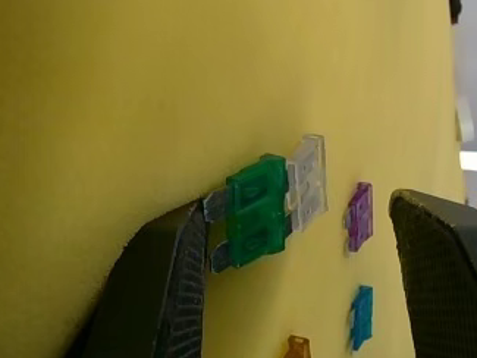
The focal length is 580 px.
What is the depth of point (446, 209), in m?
0.084
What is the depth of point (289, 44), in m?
0.119
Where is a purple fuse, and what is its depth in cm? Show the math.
Location: (358, 216)
Edges: (358, 184), (358, 248)
Size in the image = 248 - 184 = 64 px
Physical size ≈ 1.9 cm
Distance = focal length * physical size / size in the image = 580 * 1.9 / 64 = 17.2 cm
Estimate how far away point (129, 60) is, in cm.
7.5
